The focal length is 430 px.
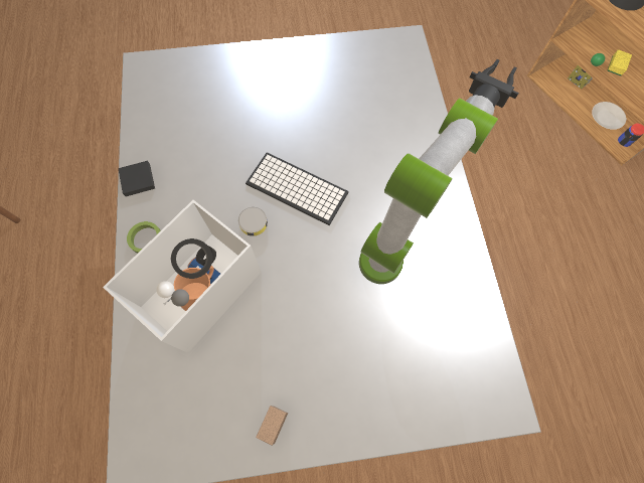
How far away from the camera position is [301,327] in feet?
3.99

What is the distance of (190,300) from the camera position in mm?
1097

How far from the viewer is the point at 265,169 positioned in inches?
54.37

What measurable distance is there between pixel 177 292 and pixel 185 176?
0.48 metres

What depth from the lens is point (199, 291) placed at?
119.9 cm

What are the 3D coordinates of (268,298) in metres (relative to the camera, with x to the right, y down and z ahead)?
(-0.155, 0.164, 1.246)

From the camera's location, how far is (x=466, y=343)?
1205 mm

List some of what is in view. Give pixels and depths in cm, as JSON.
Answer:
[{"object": "box", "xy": [136, 178], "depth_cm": 135.8}, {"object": "can", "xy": [253, 221], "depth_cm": 129.5}, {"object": "keyboard", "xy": [297, 188], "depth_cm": 135.7}]

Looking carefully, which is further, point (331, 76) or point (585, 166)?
point (585, 166)

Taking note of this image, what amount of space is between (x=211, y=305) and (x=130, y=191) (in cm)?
50.4

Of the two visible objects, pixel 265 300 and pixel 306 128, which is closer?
pixel 265 300

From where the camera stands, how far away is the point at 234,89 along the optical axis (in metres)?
1.52

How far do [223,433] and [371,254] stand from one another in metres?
0.60

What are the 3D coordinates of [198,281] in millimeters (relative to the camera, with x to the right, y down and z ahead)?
(-342, 110, 1201)

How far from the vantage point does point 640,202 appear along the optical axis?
206.0cm

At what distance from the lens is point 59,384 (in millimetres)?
1734

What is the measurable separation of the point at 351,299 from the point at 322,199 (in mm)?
323
